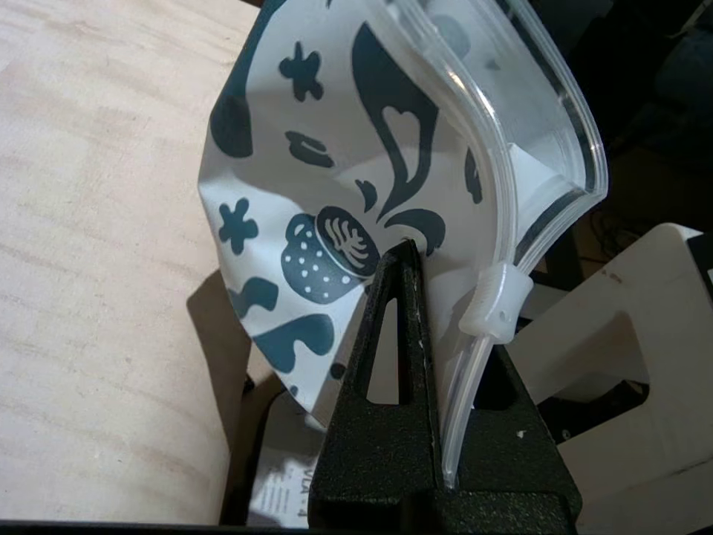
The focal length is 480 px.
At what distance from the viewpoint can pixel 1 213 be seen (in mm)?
185

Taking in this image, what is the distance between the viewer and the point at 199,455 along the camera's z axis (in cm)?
16.9

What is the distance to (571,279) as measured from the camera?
22.29 inches

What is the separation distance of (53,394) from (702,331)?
11.47 inches

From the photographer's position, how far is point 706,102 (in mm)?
1293

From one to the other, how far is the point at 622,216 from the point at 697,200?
0.790 ft

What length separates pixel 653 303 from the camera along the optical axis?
0.920 ft

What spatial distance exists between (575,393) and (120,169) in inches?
17.14

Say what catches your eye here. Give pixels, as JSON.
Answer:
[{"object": "white slider", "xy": [497, 301]}]

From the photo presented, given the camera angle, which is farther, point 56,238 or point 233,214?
point 56,238

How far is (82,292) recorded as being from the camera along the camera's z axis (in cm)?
17.9

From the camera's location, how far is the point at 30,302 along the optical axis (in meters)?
0.171

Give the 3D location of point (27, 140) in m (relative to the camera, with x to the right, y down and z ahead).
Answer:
(-0.138, -0.053, 0.207)

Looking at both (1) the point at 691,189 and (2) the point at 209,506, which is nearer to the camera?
(2) the point at 209,506

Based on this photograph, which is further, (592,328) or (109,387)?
(592,328)

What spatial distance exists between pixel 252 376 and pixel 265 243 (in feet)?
0.265

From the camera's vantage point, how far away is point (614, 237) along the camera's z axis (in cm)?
167.5

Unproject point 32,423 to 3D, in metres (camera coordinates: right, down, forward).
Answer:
(-0.100, 0.048, 0.151)
